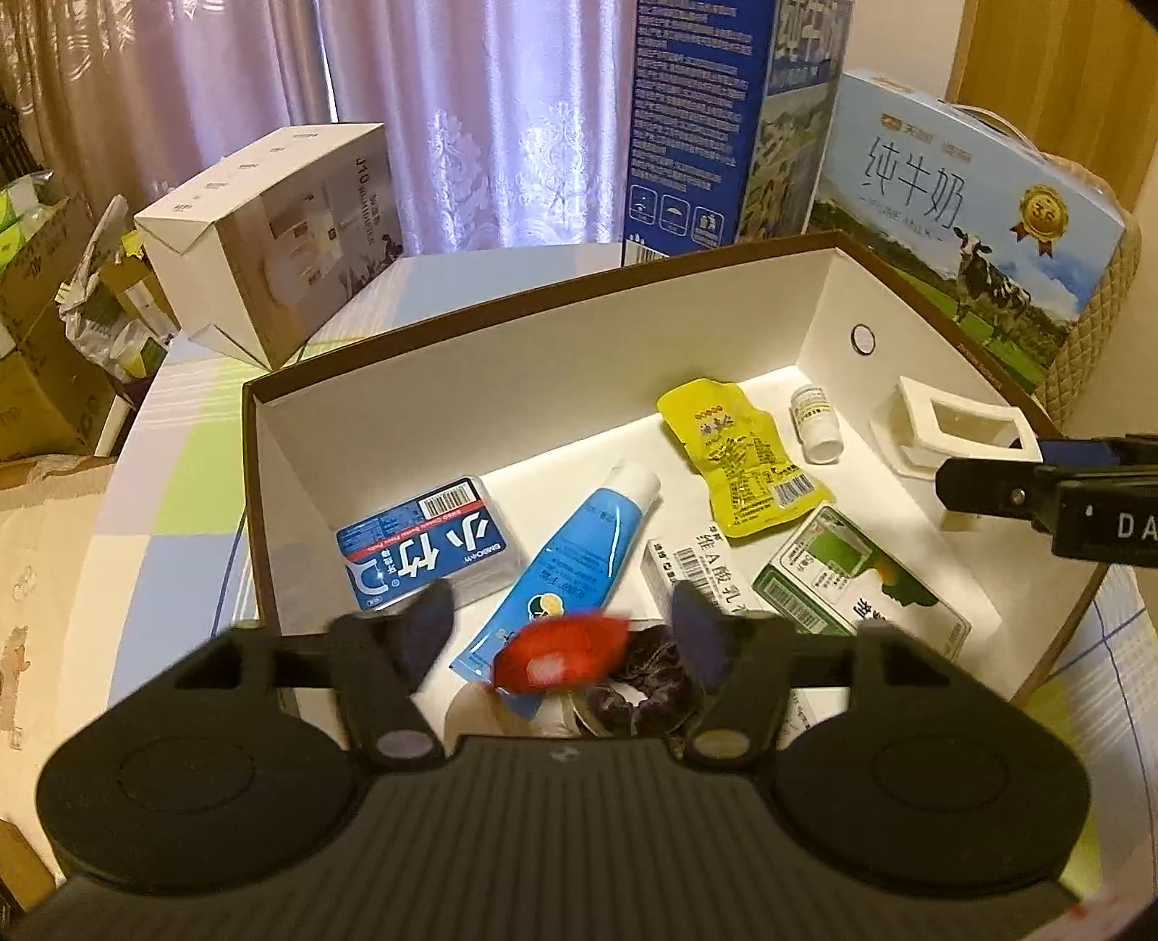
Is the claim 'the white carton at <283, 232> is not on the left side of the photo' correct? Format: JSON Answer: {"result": "no"}
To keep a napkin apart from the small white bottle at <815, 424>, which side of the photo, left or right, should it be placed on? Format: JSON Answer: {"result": "left"}
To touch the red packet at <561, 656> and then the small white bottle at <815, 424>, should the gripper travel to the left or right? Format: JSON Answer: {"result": "right"}
